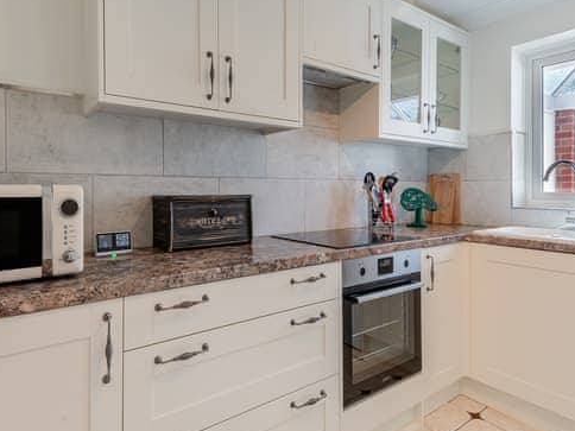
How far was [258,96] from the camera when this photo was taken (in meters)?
1.53

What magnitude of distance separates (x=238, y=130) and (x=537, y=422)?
2019 mm

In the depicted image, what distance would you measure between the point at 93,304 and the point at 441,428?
68.5 inches

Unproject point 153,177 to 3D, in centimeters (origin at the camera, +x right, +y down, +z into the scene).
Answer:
(-59, -17, 158)

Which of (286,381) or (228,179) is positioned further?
(228,179)

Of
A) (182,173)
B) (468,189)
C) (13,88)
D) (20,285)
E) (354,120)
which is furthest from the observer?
(468,189)

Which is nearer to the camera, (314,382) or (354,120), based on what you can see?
(314,382)

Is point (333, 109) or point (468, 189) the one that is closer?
point (333, 109)

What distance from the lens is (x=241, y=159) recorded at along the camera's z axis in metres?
1.84

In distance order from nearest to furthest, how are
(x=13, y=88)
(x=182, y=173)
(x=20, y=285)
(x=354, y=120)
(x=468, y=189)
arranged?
1. (x=20, y=285)
2. (x=13, y=88)
3. (x=182, y=173)
4. (x=354, y=120)
5. (x=468, y=189)

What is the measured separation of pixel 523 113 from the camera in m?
2.54

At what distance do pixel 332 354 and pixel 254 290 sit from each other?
468mm

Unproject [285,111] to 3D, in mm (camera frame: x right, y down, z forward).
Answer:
(-12, -461, 1618)

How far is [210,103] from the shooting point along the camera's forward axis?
141cm

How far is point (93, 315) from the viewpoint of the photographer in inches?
36.7

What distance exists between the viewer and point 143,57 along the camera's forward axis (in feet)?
4.06

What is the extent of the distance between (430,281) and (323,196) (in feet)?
2.36

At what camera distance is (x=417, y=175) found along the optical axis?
2747 millimetres

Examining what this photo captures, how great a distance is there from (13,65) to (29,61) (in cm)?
5

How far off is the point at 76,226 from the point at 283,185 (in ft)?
3.83

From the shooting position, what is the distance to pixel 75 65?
4.42ft

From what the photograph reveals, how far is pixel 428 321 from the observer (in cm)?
188

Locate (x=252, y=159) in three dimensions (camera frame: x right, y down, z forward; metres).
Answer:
(-0.18, -0.29, 1.88)
